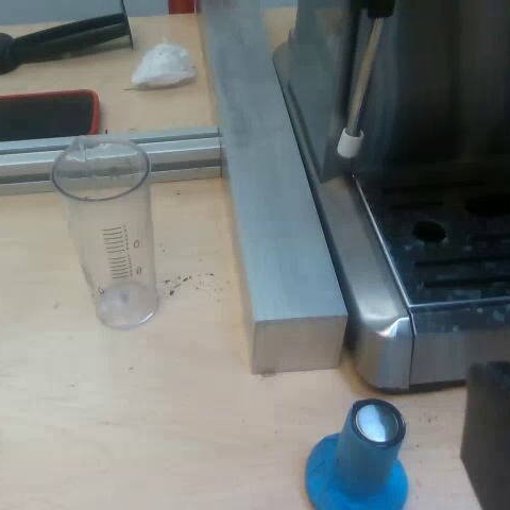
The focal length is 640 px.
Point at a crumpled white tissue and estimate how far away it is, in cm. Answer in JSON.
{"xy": [163, 66], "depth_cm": 58.7}
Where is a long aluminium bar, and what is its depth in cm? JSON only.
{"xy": [266, 181], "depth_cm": 42.3}
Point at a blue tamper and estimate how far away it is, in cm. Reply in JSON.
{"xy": [360, 468], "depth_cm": 29.3}
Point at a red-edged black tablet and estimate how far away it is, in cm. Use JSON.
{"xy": [5, 117], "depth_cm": 55.3}
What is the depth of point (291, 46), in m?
0.502
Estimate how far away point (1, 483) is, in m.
0.343
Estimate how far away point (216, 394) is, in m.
0.374
